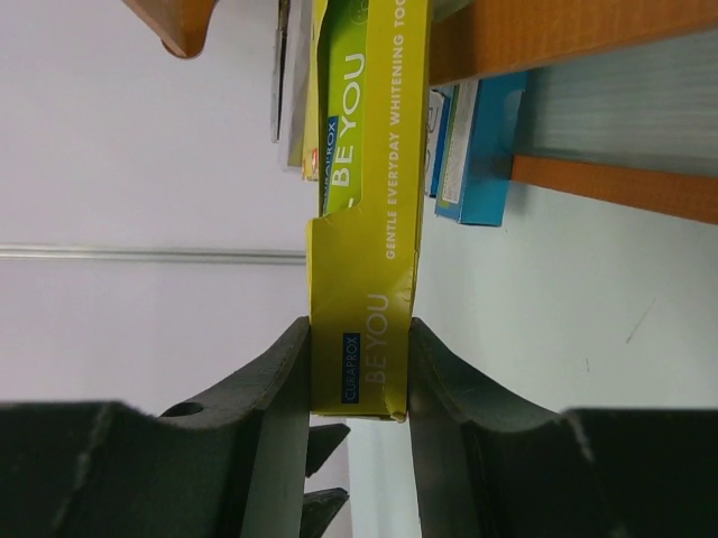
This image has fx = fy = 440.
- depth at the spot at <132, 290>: 40.5 inches
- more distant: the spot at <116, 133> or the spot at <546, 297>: the spot at <116, 133>
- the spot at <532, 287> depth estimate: 13.5 inches
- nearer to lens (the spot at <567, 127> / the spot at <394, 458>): the spot at <567, 127>
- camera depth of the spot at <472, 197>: 13.1 inches
